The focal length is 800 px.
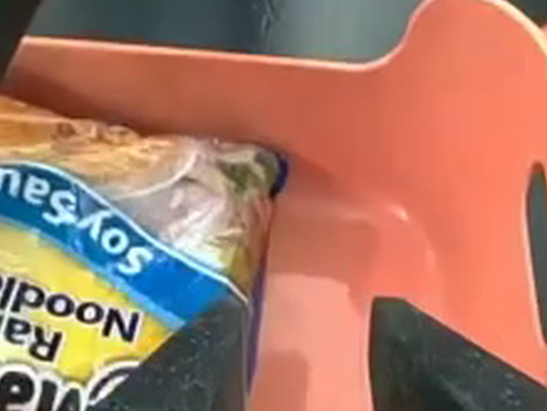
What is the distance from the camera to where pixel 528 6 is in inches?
13.27

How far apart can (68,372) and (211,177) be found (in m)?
0.069

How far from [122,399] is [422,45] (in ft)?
0.529

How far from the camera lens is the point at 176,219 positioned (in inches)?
8.20

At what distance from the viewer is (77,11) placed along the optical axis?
12.88 inches

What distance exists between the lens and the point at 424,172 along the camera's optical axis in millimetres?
239

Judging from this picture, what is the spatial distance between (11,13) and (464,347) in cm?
11.7

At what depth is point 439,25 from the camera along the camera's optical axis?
20.8 cm

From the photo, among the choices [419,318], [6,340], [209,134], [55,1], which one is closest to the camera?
[419,318]

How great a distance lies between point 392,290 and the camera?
23.6 centimetres

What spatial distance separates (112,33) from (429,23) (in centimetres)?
15.3

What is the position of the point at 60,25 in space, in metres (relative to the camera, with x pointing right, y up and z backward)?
(-0.087, 0.073, -0.321)

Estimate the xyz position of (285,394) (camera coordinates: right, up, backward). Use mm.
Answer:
(3, -50, -214)

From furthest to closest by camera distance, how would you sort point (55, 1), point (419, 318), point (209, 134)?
1. point (55, 1)
2. point (209, 134)
3. point (419, 318)

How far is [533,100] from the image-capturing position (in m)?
0.192

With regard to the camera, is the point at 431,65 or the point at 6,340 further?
the point at 431,65

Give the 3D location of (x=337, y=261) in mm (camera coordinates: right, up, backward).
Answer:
(19, -17, -242)

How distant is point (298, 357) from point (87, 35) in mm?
167

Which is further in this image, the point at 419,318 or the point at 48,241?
the point at 48,241

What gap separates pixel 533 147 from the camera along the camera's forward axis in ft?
0.637

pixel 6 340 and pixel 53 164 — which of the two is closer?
pixel 6 340

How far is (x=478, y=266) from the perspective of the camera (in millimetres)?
219

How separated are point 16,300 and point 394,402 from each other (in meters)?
0.117
